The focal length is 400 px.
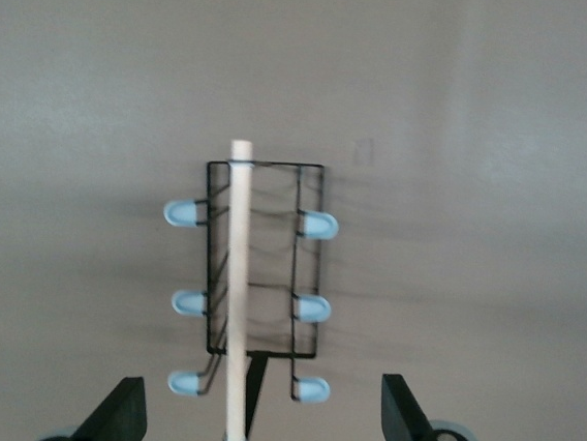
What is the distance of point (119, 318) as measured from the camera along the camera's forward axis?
1.581ft

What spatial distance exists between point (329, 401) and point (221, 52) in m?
0.425

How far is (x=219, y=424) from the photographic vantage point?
1.621 ft

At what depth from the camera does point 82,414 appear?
0.499 m

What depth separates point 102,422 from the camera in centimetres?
11.5

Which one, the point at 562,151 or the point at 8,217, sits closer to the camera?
the point at 562,151

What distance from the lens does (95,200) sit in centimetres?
46.6

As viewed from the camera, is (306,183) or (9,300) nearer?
(306,183)

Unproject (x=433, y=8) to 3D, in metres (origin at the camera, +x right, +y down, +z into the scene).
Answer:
(0.147, -0.222, 0.425)

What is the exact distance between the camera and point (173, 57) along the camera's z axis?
443 millimetres

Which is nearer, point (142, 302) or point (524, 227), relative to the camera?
point (524, 227)

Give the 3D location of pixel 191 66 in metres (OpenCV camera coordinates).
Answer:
(-0.112, -0.169, 0.443)

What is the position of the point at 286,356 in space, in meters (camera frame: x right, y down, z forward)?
(-0.008, 0.164, 0.478)

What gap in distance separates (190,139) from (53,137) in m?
0.161

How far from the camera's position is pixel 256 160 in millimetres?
453

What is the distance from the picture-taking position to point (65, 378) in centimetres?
49.4

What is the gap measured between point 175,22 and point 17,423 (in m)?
0.534

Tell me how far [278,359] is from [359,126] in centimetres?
28.8

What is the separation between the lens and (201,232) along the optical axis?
0.466 m

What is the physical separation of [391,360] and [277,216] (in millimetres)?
219

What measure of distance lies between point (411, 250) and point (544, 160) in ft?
0.565
